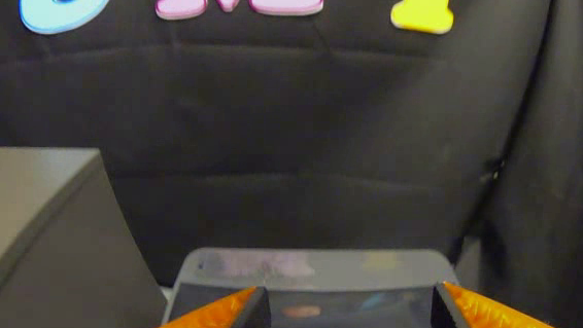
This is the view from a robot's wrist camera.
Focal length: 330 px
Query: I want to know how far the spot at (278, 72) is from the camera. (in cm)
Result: 71.5 cm
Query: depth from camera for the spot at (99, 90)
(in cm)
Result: 71.0 cm
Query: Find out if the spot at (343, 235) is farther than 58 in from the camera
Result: no
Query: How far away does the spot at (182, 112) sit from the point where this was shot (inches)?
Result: 29.9 in
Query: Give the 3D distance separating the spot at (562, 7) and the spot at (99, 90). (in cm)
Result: 119.7 cm
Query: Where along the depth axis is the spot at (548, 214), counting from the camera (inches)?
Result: 26.7 in
